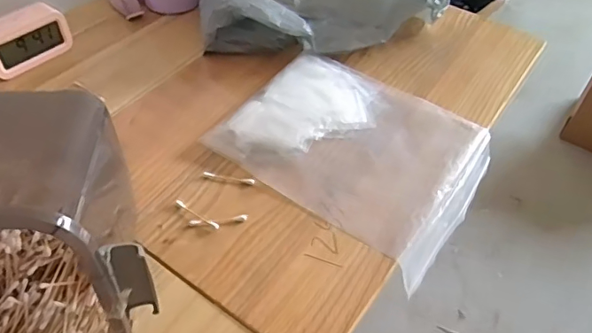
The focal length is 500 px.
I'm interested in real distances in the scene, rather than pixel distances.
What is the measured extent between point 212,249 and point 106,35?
1.691 feet

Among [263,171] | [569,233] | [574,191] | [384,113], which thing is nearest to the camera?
[263,171]

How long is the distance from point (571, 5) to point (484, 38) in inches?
55.09

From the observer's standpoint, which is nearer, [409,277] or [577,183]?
[409,277]

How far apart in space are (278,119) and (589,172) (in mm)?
1189

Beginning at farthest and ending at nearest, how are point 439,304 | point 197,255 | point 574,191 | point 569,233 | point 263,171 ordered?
point 574,191 → point 569,233 → point 439,304 → point 263,171 → point 197,255

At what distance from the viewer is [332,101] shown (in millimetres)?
784

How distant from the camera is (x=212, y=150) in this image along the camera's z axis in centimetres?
71.5

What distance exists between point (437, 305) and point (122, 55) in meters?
0.862

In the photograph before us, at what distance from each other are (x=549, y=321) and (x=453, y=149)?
643 millimetres

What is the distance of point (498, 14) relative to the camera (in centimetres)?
202.8

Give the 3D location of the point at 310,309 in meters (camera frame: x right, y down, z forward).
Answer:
(0.017, 0.164, 0.571)

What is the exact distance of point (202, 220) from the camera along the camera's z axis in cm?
63.7

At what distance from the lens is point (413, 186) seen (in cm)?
70.5

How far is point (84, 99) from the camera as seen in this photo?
0.508m

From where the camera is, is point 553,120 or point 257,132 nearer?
point 257,132

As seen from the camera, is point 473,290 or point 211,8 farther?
point 473,290

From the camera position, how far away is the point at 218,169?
0.710 meters

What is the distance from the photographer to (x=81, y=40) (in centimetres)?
89.9

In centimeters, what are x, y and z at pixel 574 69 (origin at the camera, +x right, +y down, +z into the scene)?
(95.4, -33.2, 170.7)

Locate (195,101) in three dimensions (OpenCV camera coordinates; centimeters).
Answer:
(-16.6, -10.8, 82.4)

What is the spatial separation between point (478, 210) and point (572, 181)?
1.363 feet

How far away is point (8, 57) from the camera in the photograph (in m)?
0.800
